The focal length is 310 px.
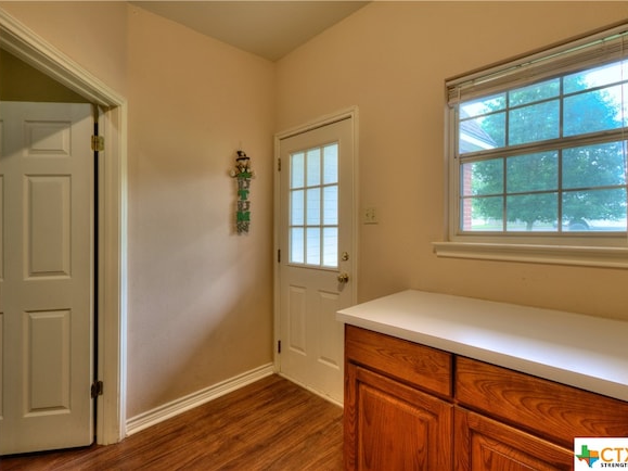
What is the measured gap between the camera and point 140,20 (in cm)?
194

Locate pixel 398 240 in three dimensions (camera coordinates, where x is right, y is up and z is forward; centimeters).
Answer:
(50, -3, 181)

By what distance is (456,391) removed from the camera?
977 mm

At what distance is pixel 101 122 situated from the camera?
70.4 inches

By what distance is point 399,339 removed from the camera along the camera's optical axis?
3.68 ft

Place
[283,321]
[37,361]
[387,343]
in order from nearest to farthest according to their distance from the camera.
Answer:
[387,343]
[37,361]
[283,321]

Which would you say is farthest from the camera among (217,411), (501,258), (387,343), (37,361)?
(217,411)

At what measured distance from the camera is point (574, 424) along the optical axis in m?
0.75

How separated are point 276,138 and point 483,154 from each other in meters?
1.60

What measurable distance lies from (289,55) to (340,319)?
85.2 inches

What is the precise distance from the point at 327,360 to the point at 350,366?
98 cm

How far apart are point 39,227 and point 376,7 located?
231 centimetres

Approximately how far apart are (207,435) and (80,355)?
0.85 m

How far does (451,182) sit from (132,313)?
201cm

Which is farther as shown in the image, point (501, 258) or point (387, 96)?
point (387, 96)

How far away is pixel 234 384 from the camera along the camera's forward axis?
7.82ft

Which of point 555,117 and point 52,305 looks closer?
point 555,117

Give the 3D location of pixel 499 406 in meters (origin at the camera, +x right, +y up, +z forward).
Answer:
(0.54, -0.50, 0.88)

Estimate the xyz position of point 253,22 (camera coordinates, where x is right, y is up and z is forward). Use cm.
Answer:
(-41, 144, 210)

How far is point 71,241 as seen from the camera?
1.74 meters

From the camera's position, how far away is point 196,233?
218 centimetres

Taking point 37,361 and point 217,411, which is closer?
point 37,361

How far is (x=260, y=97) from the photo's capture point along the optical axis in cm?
253
